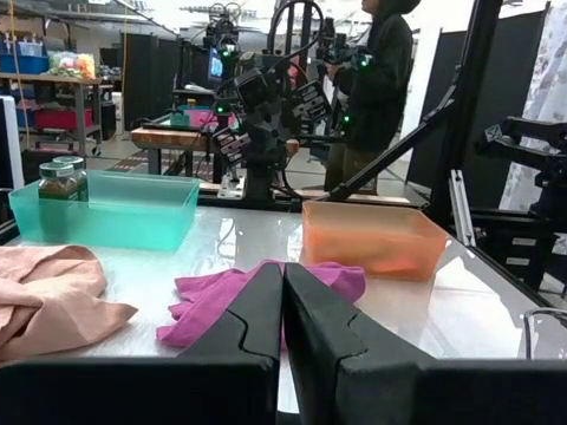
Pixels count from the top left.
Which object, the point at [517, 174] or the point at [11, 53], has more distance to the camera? the point at [11, 53]
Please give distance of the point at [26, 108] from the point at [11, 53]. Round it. 0.6 metres
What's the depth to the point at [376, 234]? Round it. 0.5 metres
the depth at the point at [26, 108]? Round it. 4.0 metres
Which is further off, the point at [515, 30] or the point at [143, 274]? the point at [515, 30]
